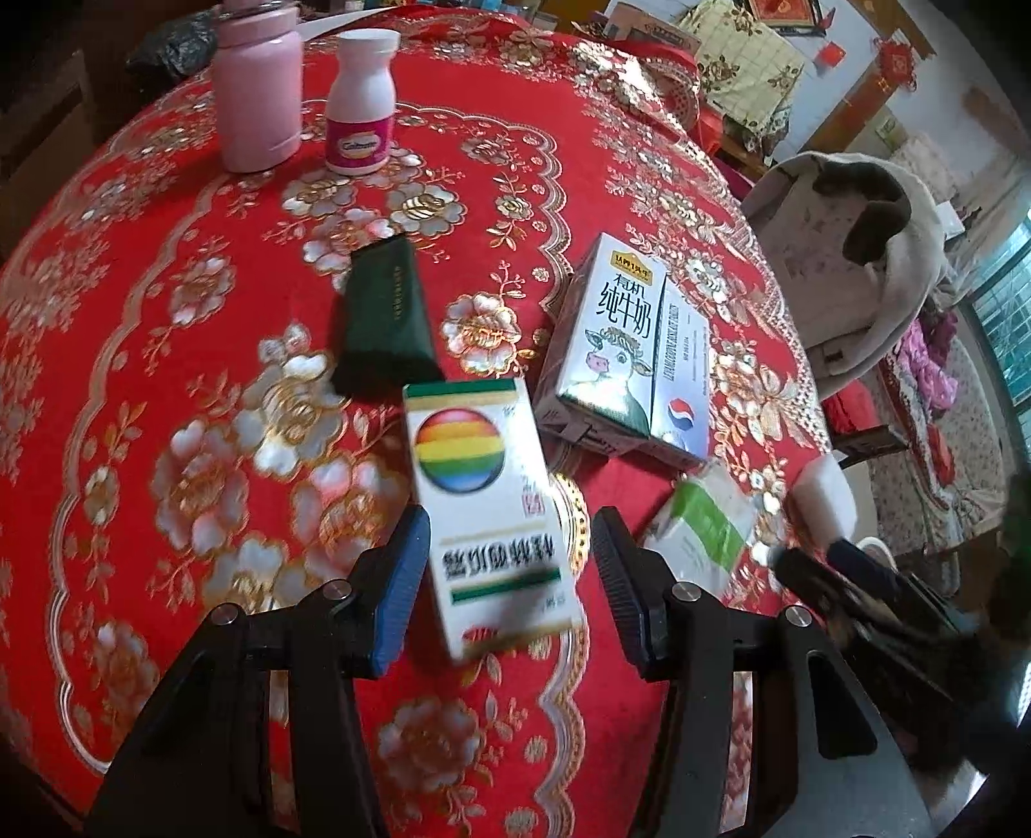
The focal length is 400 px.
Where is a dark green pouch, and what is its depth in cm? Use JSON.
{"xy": [384, 320], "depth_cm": 16.1}
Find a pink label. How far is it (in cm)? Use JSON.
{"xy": [359, 144], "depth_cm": 20.4}
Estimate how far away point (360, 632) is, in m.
0.070
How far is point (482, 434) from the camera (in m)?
0.149
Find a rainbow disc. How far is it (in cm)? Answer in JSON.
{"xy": [460, 450], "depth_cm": 14.4}
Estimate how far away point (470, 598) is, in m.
0.124
